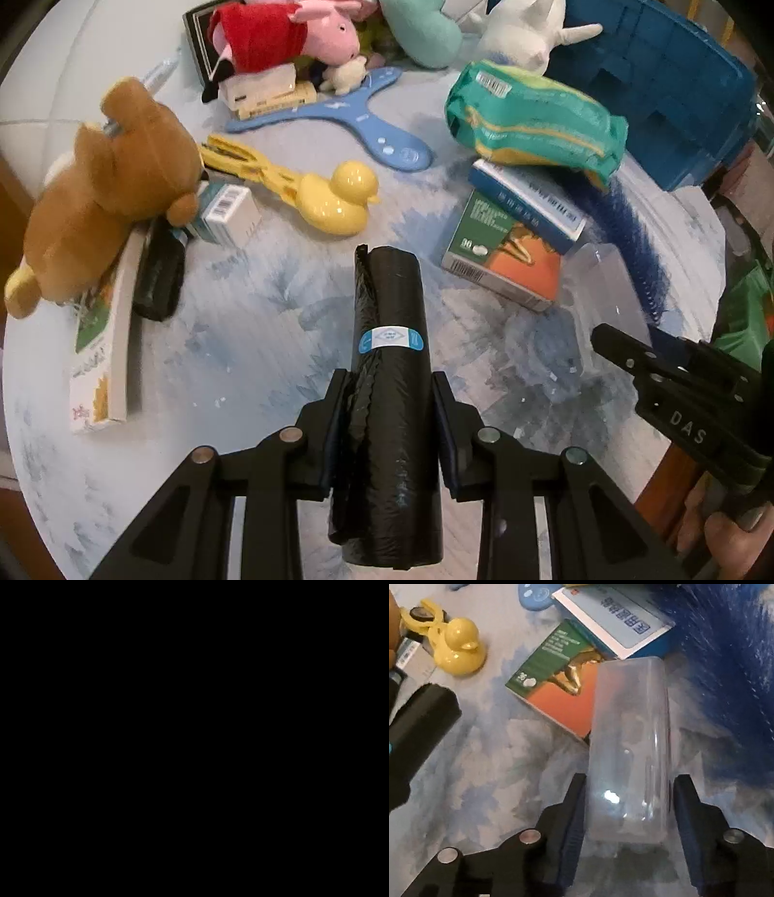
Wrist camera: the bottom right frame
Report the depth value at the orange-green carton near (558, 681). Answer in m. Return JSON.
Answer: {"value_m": 0.184}
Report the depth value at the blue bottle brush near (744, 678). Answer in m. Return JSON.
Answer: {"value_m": 0.120}
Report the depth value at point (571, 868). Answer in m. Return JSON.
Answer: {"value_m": 0.080}
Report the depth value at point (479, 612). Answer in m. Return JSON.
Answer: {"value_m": 0.302}
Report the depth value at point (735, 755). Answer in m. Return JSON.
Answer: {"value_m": 0.143}
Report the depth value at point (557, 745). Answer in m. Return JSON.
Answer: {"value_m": 0.189}
